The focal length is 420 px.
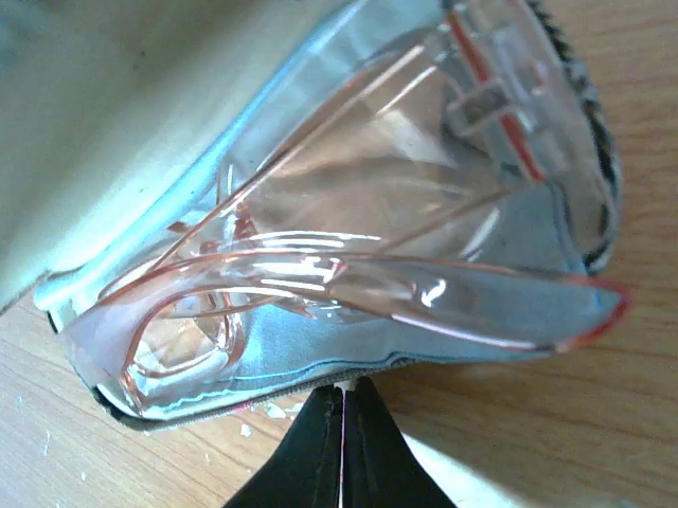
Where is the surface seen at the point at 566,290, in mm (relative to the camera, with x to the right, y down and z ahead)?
(36, 6, 66)

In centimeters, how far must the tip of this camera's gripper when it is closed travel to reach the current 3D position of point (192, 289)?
4.5

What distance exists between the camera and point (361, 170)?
0.261ft

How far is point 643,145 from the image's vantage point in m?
0.061

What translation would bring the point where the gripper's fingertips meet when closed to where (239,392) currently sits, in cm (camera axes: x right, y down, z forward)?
(-2.5, 0.0, 0.1)

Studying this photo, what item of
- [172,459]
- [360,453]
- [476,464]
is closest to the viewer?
[360,453]

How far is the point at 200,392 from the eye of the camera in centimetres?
10.2

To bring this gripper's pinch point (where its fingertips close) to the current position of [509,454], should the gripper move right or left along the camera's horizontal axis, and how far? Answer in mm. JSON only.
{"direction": "right", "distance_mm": 32}

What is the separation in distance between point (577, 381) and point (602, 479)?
0.018 meters

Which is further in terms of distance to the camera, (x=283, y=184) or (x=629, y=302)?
(x=283, y=184)

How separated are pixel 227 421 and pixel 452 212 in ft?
0.329

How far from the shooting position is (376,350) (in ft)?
0.258

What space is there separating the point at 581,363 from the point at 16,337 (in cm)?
26.2

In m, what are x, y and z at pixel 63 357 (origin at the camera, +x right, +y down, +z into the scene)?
(-0.127, 0.049, 0.189)

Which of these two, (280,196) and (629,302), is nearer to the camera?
(629,302)

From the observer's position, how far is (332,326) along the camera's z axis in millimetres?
83

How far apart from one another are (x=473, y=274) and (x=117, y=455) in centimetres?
18.3

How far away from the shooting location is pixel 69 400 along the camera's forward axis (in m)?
0.196

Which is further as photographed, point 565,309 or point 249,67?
point 249,67

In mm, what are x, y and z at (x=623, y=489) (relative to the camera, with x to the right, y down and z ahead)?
(49, 41, 71)

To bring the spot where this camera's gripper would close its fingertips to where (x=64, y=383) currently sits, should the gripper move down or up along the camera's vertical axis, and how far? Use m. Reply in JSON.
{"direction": "down", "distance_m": 0.030}

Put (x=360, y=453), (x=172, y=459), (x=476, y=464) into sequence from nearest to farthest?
1. (x=360, y=453)
2. (x=476, y=464)
3. (x=172, y=459)

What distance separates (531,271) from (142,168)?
0.317ft

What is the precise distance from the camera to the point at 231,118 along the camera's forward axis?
3.72 inches

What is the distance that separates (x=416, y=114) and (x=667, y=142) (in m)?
0.037

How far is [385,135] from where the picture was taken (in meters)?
0.076

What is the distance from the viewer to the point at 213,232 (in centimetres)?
9.9
